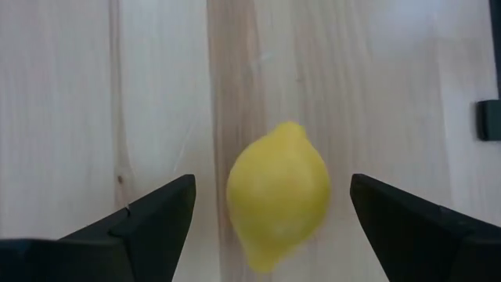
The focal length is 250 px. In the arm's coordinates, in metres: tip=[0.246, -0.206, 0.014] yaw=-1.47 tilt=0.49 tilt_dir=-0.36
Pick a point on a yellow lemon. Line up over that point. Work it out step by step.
Yellow lemon: pixel (279, 182)
Spot straight below the gripper: (275, 187)
Gap right in the picture ≈ -0.002 m
Gap up in the picture ≈ 0.002 m
Picture right, in the arm's axes = (cos(yaw), sin(yaw)) = (cos(-1.47), sin(-1.47)) = (0.101, -0.995)
Picture up, in the arm's axes = (-sin(yaw), cos(yaw)) = (0.995, 0.101)
Move = gap right × picture right + gap up × picture up = -0.002 × (0.101, -0.995) + 0.002 × (0.995, 0.101) = (0.002, 0.002) m
New position = tip + move = (0.246, -0.206) + (0.002, 0.002) = (0.248, -0.204) m
Distance to move = √(0.002² + 0.002²) = 0.003 m
Already lined up (within 0.02 m)? 0.003 < 0.02, so yes
